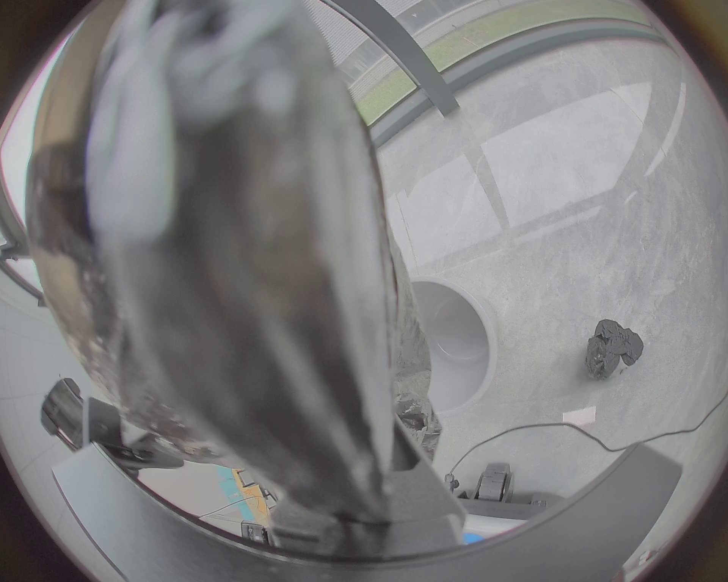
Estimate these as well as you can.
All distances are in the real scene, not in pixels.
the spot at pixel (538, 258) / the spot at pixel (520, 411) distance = 36.1 cm
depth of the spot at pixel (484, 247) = 42.1 cm
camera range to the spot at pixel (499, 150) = 37.0 cm
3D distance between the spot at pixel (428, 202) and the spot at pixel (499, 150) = 24.3 cm
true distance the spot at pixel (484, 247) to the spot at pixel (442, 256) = 11.2 cm
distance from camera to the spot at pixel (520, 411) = 34.6 cm
